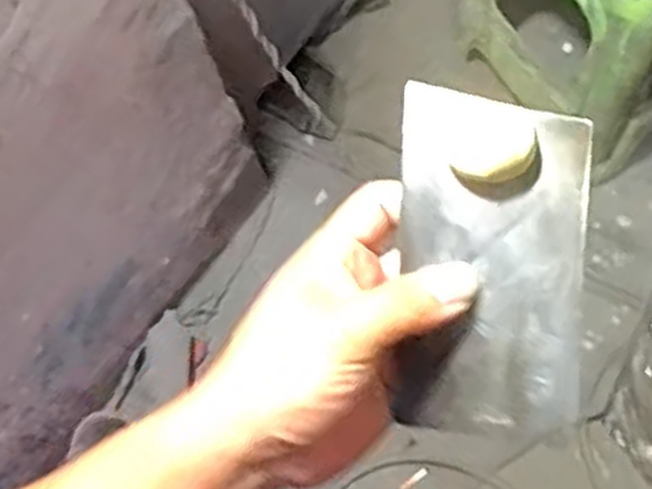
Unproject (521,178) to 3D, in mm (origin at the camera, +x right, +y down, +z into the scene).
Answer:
(76, -26, 345)

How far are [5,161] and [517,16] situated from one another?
3.470ft

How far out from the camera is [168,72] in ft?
3.19

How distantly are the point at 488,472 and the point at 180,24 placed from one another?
2.654 feet

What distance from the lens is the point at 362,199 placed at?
0.37 m

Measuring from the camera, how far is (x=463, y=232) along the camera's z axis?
35.6cm

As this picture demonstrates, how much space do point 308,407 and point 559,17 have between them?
53.83 inches

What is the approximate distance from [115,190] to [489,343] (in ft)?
2.57

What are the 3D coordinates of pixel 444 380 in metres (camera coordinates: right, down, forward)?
(0.048, 0.055, 0.368)

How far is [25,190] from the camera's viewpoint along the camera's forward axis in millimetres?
882

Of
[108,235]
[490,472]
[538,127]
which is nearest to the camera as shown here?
[538,127]

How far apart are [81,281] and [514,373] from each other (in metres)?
0.86

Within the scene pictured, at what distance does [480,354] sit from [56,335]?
888 mm

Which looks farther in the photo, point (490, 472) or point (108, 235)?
point (490, 472)

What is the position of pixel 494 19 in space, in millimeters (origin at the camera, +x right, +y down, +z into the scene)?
(260, -346, 1369)

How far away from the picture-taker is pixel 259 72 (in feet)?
4.72

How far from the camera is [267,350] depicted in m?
0.35

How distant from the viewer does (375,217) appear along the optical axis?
0.37 m

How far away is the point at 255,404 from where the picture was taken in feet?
1.13

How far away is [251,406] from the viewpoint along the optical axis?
0.34m

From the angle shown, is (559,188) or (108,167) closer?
(559,188)

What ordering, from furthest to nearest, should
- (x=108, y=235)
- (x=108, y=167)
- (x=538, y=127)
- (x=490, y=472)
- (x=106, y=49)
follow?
(x=490, y=472) > (x=108, y=235) > (x=108, y=167) > (x=106, y=49) > (x=538, y=127)

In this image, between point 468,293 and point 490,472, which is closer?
point 468,293
